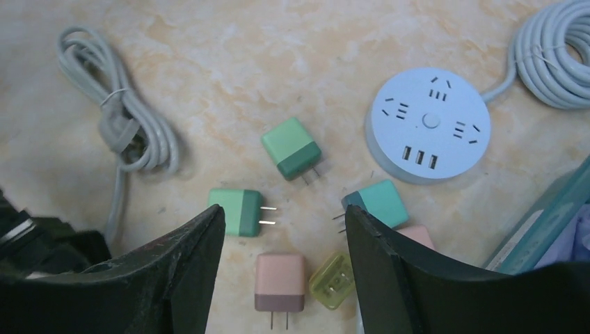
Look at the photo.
Suppose this picture is shown in an ordinary, unmirrored preview. Does the free white socket appear on the left or right side of the green plug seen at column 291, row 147?
A. right
B. left
Answer:
A
Nudge the free white socket a little rightward in the picture: are the green plug and the free white socket then further apart or closer together?
A. closer together
B. further apart
Answer:
B
